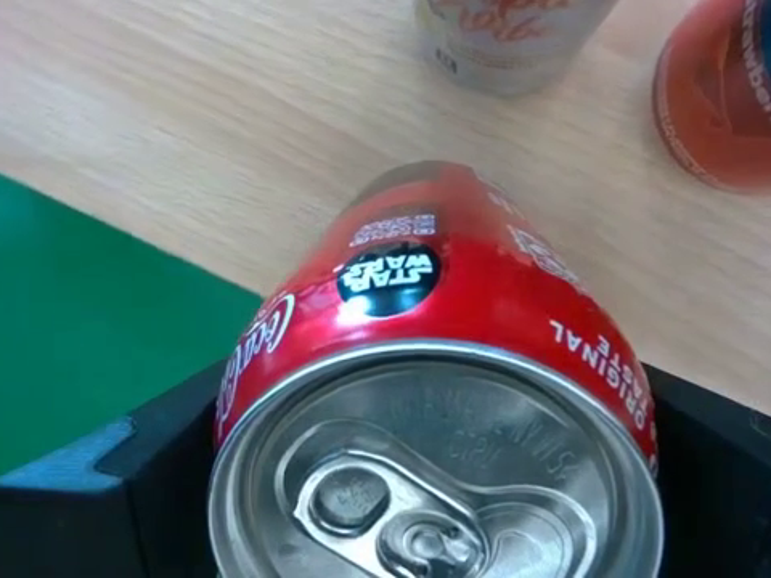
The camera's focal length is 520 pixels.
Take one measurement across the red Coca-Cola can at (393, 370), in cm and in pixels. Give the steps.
Real size ≈ 6.0 cm
Opposite edges: (225, 370), (641, 370)
Size in the image = 641 - 225 = 416 px
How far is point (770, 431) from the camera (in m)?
0.07
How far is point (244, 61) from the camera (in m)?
0.18
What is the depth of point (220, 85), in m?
0.18
